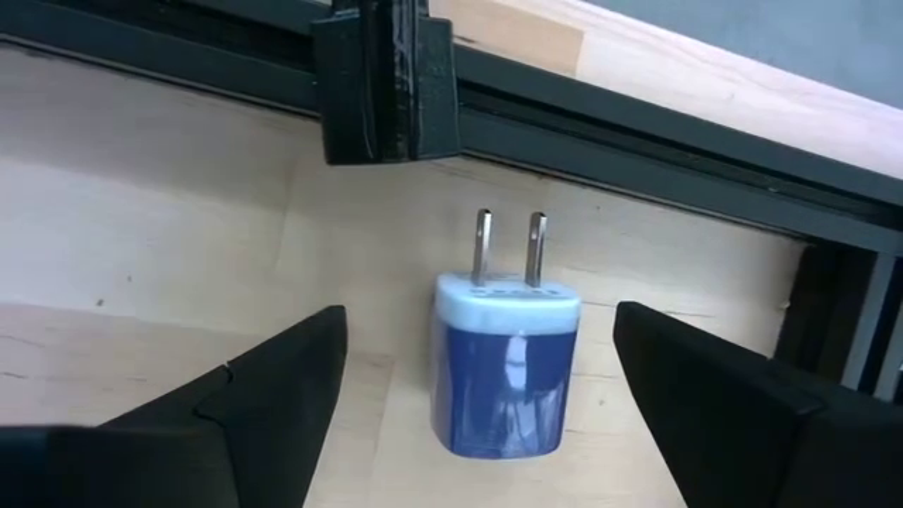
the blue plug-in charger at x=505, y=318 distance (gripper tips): 2 cm
